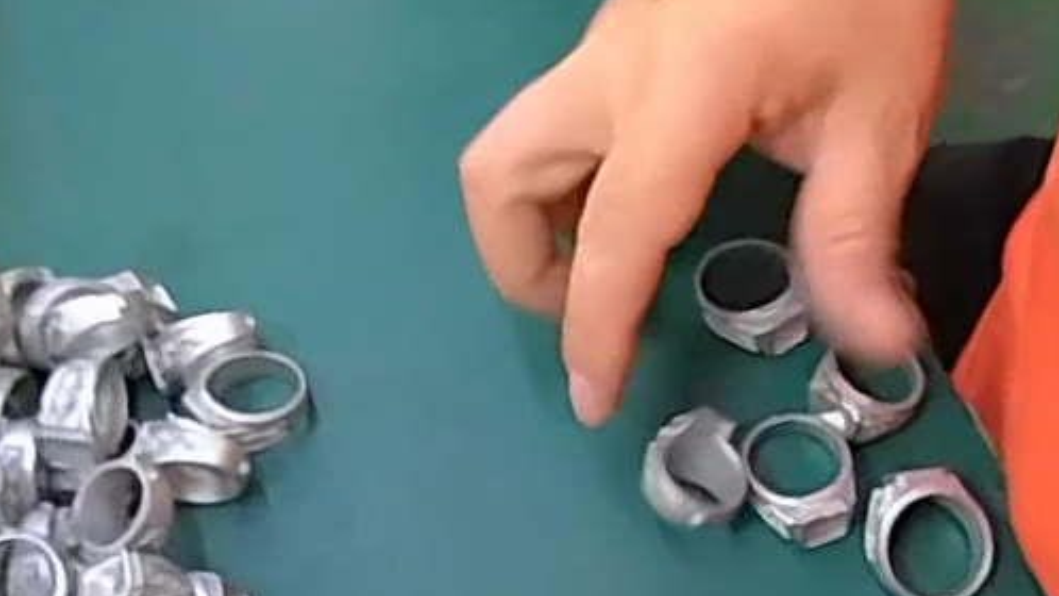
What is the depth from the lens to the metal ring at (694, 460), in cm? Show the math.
Edge pixels: (694, 409), (694, 528)
True span across the view ≈ 2.7 cm
Span in the image = 528 - 409 = 119 px
Focal length ≈ 1290 px
Distance = focal length × true span / span in the image = 1290 × 2.7 / 119 = 29.3 cm
